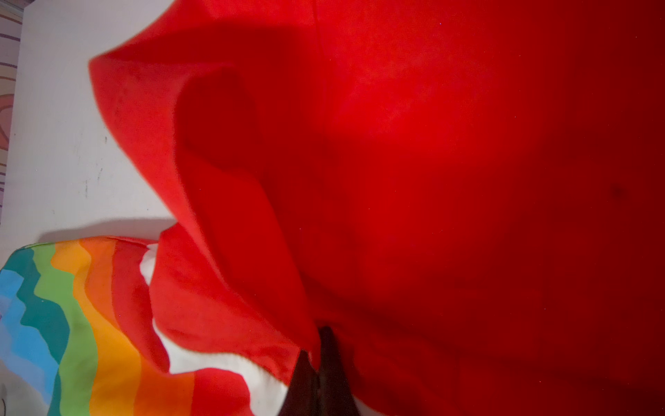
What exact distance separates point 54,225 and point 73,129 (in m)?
0.099

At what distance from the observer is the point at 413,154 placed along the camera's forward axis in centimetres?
9.2

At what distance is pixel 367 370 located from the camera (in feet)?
0.280

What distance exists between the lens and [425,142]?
9.0cm

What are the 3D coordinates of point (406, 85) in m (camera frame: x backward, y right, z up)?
(-0.089, 0.032, 0.044)

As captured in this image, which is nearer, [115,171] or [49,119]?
[115,171]

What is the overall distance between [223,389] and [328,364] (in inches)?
3.57

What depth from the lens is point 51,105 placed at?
0.918 feet

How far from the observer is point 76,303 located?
183 millimetres

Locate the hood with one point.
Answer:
[395,144]

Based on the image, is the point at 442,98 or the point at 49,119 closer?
the point at 442,98

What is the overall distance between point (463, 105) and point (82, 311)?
0.275 metres

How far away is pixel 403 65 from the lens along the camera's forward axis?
3.48 inches

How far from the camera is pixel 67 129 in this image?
252 mm

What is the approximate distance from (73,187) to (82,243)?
74 mm

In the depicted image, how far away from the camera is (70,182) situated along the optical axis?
239 mm

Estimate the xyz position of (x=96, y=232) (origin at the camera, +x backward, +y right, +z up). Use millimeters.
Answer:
(-203, -198, -20)

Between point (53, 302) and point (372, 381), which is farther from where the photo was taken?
point (53, 302)
